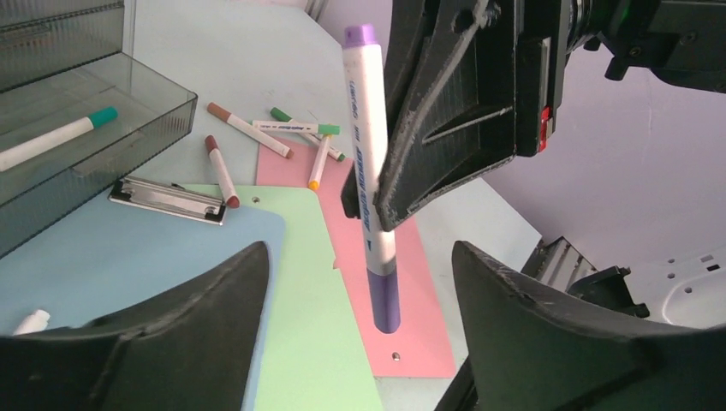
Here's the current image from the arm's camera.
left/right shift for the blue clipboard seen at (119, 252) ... 20.0 cm to the left
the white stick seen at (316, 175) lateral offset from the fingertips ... 5.8 cm to the left
